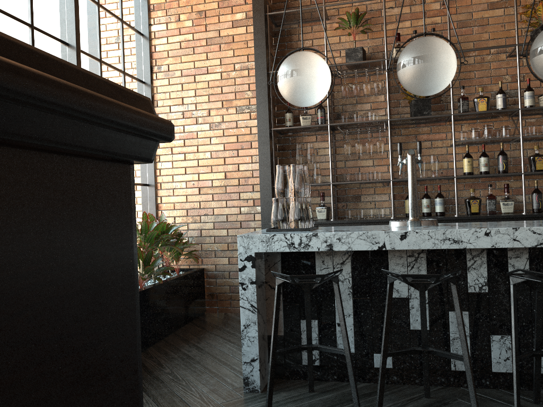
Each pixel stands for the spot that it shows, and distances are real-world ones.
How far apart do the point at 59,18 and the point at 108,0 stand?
817 mm

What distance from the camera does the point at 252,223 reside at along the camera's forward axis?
469 centimetres

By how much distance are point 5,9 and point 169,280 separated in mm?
2323

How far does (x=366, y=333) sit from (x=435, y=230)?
0.74m

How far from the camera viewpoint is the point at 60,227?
314 mm

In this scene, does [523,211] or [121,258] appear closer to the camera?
[121,258]

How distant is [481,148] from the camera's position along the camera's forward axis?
180 inches

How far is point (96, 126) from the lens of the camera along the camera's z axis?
326 millimetres

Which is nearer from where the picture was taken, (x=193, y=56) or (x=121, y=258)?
(x=121, y=258)

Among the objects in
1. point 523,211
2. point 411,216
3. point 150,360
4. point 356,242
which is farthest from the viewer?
point 523,211

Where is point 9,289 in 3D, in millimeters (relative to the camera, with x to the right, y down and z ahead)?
(-150, 49, 269)

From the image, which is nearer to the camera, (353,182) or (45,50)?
(45,50)

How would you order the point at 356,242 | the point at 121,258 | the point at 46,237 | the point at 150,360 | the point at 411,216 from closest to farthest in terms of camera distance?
the point at 46,237 → the point at 121,258 → the point at 356,242 → the point at 411,216 → the point at 150,360

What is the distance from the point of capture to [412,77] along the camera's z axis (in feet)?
8.83

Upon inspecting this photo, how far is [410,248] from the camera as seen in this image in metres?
2.47

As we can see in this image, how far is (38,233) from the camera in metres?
0.29

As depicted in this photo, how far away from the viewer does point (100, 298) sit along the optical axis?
1.16 ft

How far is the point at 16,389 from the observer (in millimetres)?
271

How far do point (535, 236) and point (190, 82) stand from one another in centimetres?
359

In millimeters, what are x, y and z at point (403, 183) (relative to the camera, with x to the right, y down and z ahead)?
(1332, -200, 4734)

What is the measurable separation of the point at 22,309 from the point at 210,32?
4.88 m

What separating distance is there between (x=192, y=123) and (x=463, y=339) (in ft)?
11.4

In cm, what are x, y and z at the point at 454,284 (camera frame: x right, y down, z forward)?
(88, 39, 227)
